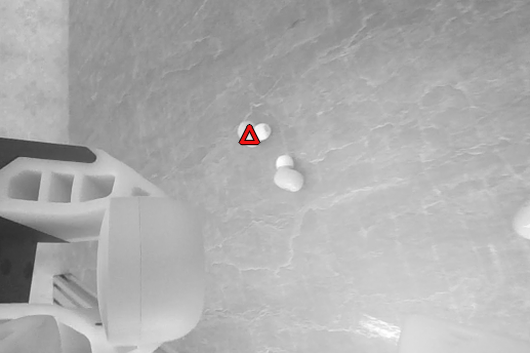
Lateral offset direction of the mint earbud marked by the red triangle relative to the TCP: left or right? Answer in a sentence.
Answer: To center on the mint earbud marked by the red triangle, the arm must translate right.
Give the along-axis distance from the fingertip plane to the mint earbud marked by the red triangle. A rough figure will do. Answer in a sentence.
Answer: Projected onto the approach axis, the distance from the fingertips to the mint earbud marked by the red triangle comes to 0.22 metres.
